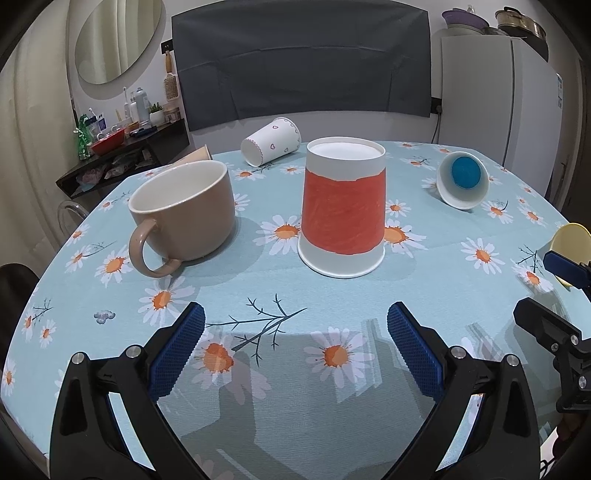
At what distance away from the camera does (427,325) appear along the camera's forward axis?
13.0 centimetres

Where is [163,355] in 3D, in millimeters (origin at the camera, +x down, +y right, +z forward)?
(42, -48, 65)

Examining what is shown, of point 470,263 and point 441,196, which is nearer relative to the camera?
point 470,263

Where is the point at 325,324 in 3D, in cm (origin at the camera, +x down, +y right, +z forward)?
(5.5, 2.0, 14.2)

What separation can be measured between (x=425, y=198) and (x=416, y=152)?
0.220 metres

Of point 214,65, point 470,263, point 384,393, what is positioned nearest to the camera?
point 384,393

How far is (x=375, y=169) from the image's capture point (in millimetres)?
128

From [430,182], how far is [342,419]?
1.096 feet

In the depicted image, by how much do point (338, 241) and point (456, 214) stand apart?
188mm

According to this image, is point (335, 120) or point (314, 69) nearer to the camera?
point (314, 69)

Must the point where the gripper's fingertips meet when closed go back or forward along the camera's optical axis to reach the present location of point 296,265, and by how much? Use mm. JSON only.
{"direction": "forward", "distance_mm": 56}

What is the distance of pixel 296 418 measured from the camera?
95 millimetres

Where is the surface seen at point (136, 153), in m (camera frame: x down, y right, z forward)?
(-0.361, -0.653, 0.723)

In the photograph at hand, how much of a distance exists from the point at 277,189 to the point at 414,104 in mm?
989

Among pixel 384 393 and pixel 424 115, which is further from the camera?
pixel 424 115

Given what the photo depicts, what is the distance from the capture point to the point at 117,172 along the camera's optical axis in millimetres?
688

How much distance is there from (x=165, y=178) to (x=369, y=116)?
0.964m

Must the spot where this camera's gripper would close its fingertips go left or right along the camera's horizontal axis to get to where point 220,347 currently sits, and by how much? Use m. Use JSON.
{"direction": "left", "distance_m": 0.048}

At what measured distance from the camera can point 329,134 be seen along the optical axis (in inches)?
36.76

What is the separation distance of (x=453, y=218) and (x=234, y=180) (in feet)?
1.021

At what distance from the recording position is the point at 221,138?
0.917 metres

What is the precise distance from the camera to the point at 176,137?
0.789m

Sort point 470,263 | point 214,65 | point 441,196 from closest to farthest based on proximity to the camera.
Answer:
point 470,263, point 441,196, point 214,65

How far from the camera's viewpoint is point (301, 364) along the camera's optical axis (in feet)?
0.398

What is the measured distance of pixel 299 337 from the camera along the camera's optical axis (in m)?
0.136

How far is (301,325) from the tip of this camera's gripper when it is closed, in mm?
25

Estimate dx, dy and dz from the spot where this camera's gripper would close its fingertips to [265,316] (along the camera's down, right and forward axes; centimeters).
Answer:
(1.7, -2.0, 1.9)
